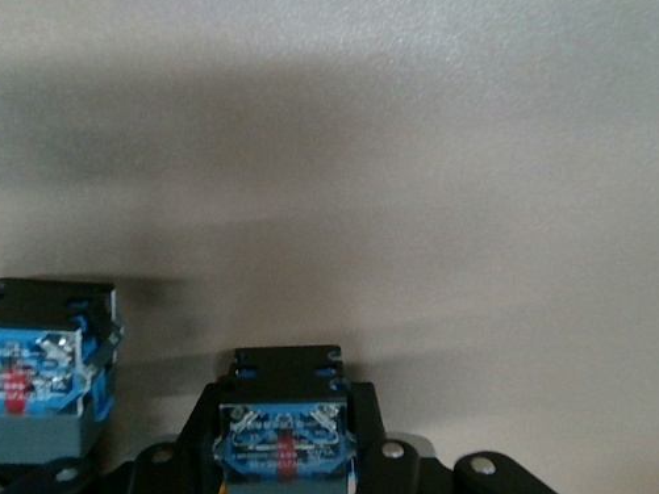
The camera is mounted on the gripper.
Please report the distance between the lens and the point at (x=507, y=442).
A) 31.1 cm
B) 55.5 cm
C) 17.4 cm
C
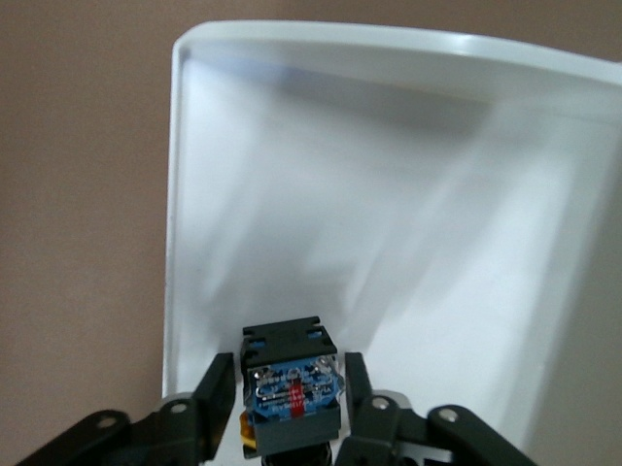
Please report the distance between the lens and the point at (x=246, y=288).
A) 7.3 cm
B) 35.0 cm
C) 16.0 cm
C
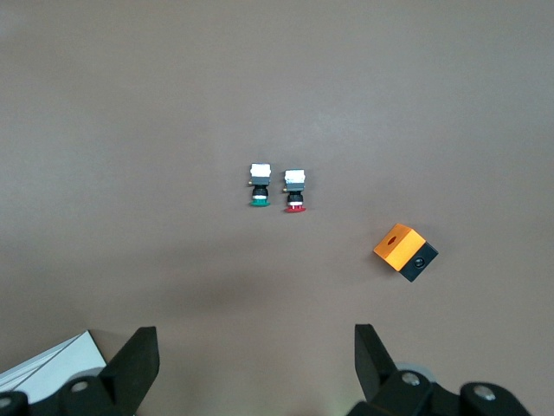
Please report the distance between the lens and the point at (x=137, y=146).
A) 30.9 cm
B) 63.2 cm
B
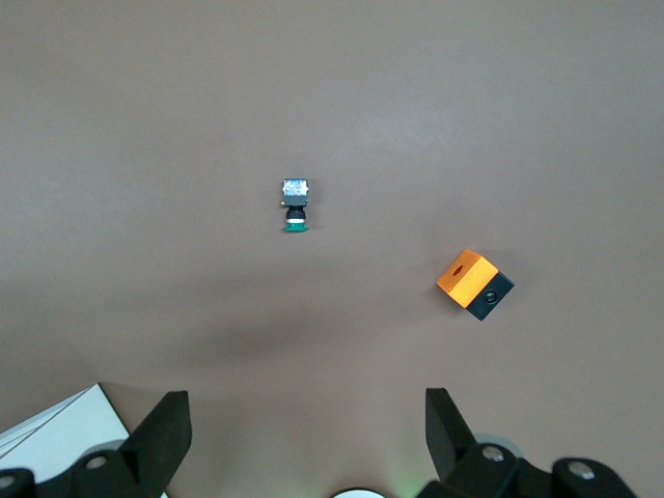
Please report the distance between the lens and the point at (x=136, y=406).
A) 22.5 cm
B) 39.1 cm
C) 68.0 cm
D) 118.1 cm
C
